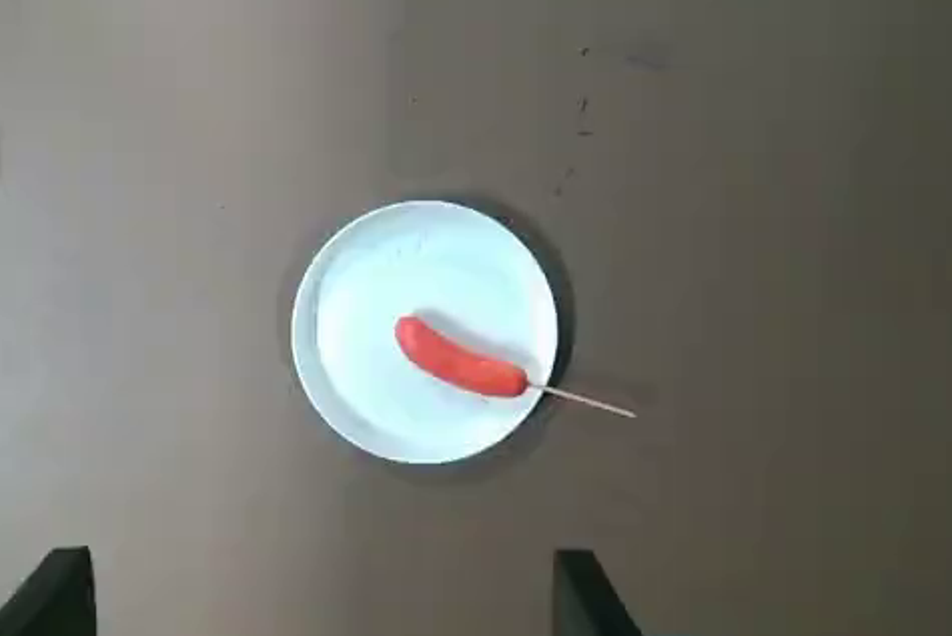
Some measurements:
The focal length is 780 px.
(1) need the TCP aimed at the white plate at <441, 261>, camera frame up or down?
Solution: Up, as the camera sees it.
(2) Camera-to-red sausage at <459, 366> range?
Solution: 52.8 centimetres from the camera.
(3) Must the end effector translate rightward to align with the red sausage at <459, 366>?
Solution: Yep.
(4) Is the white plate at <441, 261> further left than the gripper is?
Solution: Nope.
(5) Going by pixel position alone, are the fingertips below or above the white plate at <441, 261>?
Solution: In the photo, the fingertips are below the white plate at <441, 261>.
